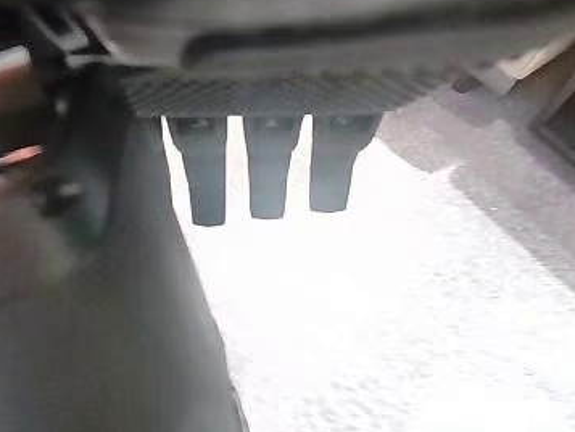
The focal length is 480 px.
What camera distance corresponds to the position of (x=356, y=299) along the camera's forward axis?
1.692ft

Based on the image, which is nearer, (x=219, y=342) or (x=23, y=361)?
(x=23, y=361)

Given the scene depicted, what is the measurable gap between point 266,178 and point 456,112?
63.3 centimetres

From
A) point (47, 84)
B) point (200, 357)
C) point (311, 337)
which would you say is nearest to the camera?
point (47, 84)

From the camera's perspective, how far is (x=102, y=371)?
6.0 centimetres

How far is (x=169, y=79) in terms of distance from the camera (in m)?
0.065

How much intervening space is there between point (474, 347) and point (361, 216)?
181 millimetres

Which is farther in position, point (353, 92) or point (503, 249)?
point (503, 249)

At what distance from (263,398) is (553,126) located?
508mm

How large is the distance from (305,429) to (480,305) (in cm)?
23.2

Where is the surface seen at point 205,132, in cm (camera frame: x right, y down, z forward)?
(-1.9, -1.9, 11.3)

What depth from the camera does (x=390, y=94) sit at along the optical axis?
0.247ft

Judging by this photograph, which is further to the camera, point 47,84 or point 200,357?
point 200,357

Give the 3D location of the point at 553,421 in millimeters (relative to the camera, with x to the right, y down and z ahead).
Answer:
(246, 192, 474)

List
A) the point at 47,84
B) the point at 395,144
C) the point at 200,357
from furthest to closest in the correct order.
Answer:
the point at 395,144 → the point at 200,357 → the point at 47,84

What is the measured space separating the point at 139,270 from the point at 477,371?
498mm

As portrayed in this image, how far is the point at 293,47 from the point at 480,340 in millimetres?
512

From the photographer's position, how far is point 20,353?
0.055 metres

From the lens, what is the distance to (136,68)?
61mm

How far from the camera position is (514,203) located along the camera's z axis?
2.045ft

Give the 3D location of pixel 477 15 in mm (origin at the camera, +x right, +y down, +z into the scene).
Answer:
(20, -21, 56)

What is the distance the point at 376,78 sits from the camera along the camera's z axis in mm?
70

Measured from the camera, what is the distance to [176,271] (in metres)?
0.067
